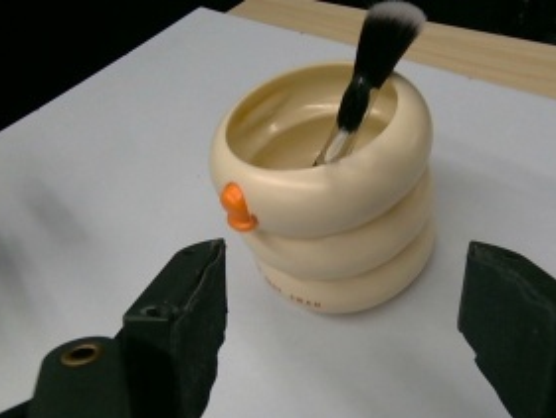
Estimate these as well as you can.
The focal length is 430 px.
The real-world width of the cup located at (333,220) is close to 9.8 cm.
